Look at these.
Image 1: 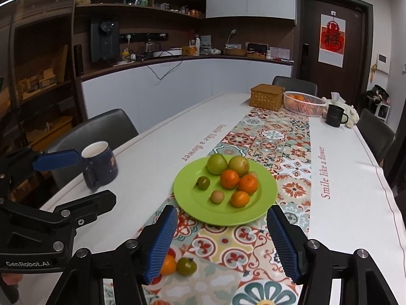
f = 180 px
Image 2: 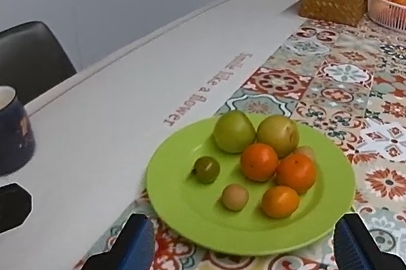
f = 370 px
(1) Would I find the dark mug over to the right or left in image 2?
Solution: Left
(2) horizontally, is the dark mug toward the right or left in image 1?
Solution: Left
